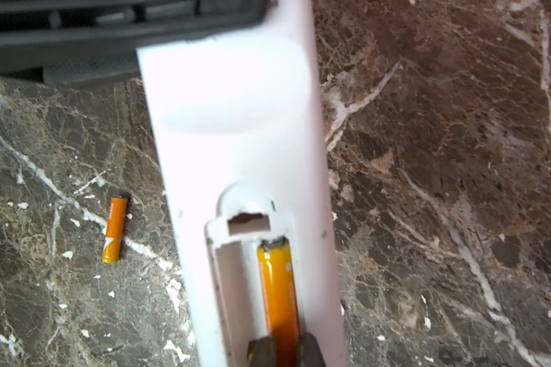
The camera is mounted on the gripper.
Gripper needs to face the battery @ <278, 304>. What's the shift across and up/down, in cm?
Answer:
left: 0.0 cm / up: 1.4 cm
